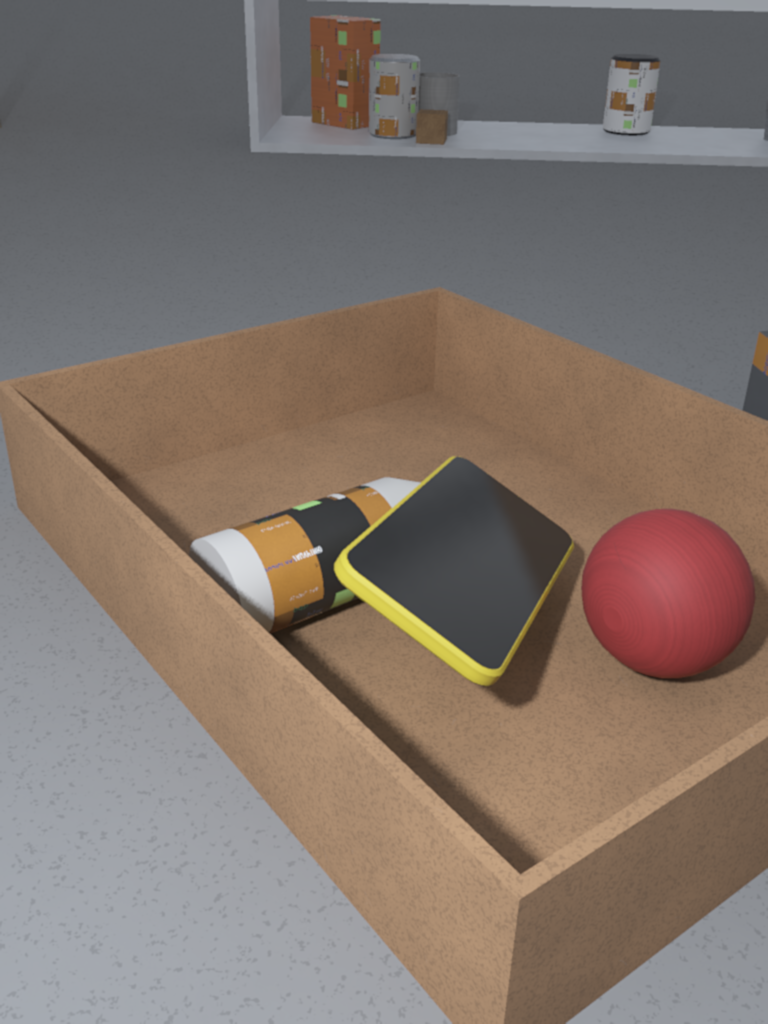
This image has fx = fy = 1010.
Estimate, in the real 3D scene, the distance from the phone at column 459, row 567 to the point at column 400, row 205. The distance of the phone at column 459, row 567 from the point at column 400, row 205 is about 874 mm.
Of the point at column 120, row 423 and the phone at column 459, row 567, which has the smaller depth? Between the point at column 120, row 423 and the phone at column 459, row 567, the one that comes first in depth is the phone at column 459, row 567.
What's the camera's distance to the point at column 519, row 885? Along the camera's viewing axis, the point at column 519, row 885 is 258 mm out.
